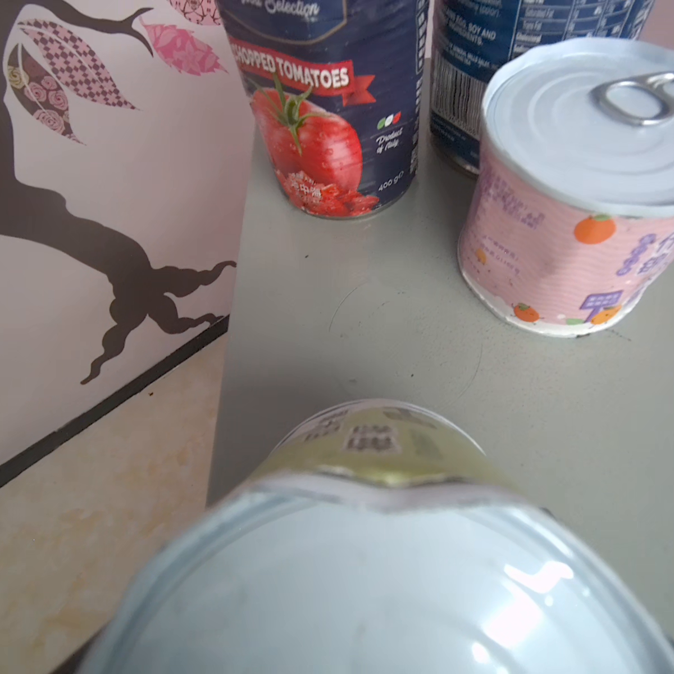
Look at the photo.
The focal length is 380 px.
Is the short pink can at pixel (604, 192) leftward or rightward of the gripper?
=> right
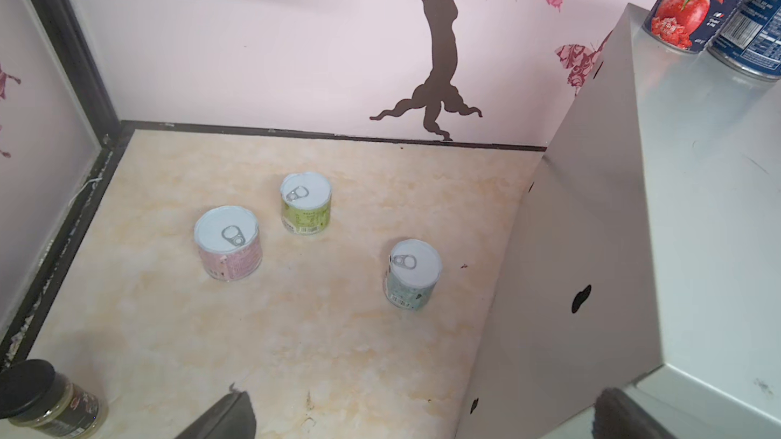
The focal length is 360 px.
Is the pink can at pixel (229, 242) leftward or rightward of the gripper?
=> left
